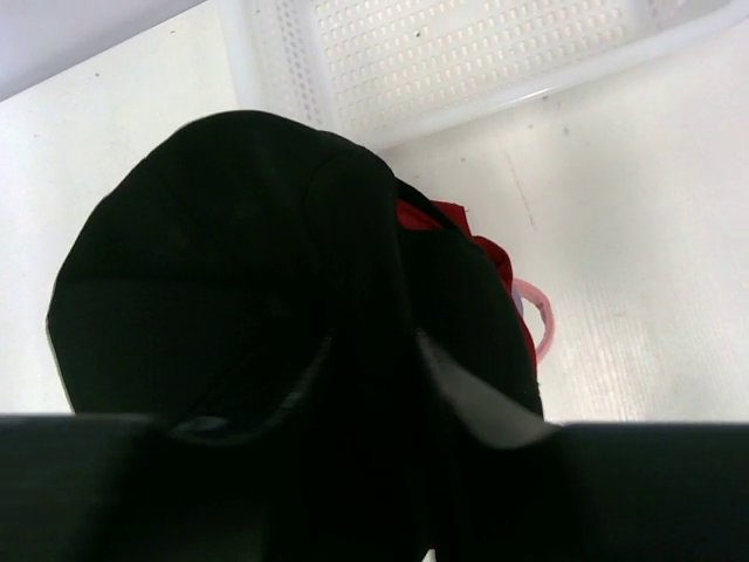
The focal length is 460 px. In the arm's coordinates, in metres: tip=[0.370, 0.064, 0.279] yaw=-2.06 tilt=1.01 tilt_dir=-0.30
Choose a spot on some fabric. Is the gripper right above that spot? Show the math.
Fabric: at (372, 351)
Where the gripper would land: (371, 330)
Offset right in the image: about 0.004 m
Offset up in the image: about -0.006 m
Image right, in the arm's axes = (cos(yaw), sin(yaw)) = (cos(-2.06), sin(-2.06)) = (-0.470, -0.883)
Image up, in the arm's axes = (-sin(yaw), cos(yaw)) = (0.883, -0.470)
Move = offset right * image right + offset up * image up = 0.004 * (-0.470, -0.883) + (-0.006) * (0.883, -0.470) = (-0.007, -0.001) m
New position = tip + move = (0.370, 0.064) + (-0.007, -0.001) = (0.363, 0.063) m
Length of the move = sqrt((-0.007)^2 + (-0.001)^2) = 0.007 m
Lined up (within 0.02 m)? 0.007 < 0.02, so yes
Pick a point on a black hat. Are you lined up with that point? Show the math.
Black hat: at (222, 258)
Where the gripper would land: (371, 330)
Offset right in the image: about -0.047 m
Offset up in the image: about 0.025 m
Image right, in the arm's axes = (cos(yaw), sin(yaw)) = (cos(-2.06), sin(-2.06)) = (-0.470, -0.883)
Image up, in the arm's axes = (-sin(yaw), cos(yaw)) = (0.883, -0.470)
Move = offset right * image right + offset up * image up = -0.047 * (-0.470, -0.883) + 0.025 * (0.883, -0.470) = (0.044, 0.030) m
New position = tip + move = (0.370, 0.064) + (0.044, 0.030) = (0.414, 0.094) m
Length of the move = sqrt(0.044^2 + 0.030^2) = 0.053 m
Lined up (within 0.02 m)? 0.053 >= 0.02, so no
